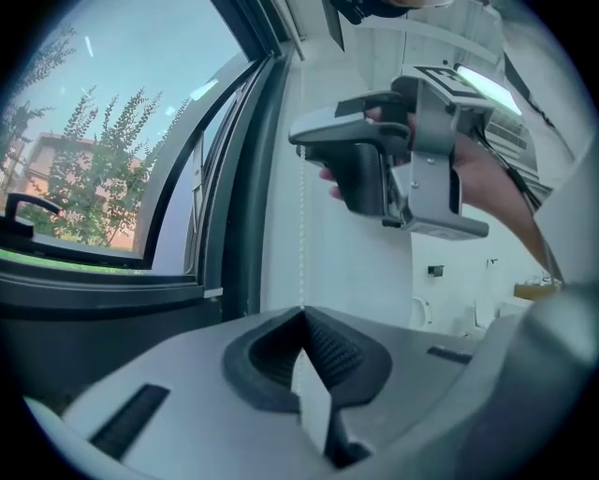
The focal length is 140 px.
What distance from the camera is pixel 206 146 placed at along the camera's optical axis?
272mm

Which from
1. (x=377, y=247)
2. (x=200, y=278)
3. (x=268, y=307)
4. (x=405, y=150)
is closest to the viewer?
(x=405, y=150)

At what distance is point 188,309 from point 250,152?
273mm

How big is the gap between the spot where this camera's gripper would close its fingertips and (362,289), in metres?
0.11

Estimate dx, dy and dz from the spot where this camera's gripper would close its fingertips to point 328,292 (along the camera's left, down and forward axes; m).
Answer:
(-0.031, 0.025, 0.084)

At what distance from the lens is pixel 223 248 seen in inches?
7.43

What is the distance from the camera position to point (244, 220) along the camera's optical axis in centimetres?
20.8

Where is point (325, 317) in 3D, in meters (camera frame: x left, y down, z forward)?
(-0.017, 0.055, 0.091)

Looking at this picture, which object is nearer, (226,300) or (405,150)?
(405,150)

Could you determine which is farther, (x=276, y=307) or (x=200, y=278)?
(x=276, y=307)

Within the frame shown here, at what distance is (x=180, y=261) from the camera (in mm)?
236

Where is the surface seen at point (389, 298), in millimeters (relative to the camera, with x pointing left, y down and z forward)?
(-124, 83, 169)

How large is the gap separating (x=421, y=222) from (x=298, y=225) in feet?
0.56

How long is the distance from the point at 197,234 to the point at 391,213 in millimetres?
239

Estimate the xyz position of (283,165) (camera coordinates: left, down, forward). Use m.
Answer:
(0.034, -0.141, 0.252)

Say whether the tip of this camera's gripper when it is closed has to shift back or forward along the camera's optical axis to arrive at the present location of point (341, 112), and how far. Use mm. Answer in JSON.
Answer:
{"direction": "back", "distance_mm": 19}

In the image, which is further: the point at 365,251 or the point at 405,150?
the point at 365,251

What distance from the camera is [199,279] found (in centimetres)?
15.8

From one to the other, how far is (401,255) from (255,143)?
0.31 meters

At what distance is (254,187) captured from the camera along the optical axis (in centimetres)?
21.7

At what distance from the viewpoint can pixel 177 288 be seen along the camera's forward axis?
120 millimetres

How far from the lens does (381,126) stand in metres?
0.08

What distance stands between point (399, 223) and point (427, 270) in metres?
2.00

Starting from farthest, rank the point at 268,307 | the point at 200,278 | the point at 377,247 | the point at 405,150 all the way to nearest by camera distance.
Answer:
the point at 268,307 > the point at 377,247 > the point at 200,278 > the point at 405,150

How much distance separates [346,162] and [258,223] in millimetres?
156

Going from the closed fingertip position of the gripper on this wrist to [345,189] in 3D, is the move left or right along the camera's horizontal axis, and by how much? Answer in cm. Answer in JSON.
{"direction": "right", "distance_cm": 3.6}

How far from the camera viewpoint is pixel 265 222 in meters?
0.24
